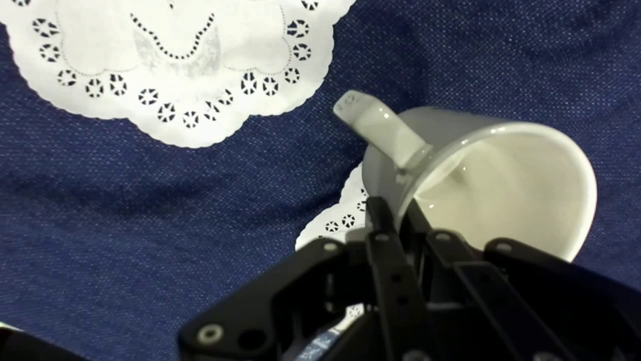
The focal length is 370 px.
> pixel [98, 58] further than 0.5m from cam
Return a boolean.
False
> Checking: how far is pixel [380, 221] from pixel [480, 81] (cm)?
Estimated: 19.6cm.
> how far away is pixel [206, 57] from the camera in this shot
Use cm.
25.5cm from the camera.
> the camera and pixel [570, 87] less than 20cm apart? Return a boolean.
False
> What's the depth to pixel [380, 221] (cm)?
14.3cm, roughly.
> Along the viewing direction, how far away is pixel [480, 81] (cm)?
28.4cm.
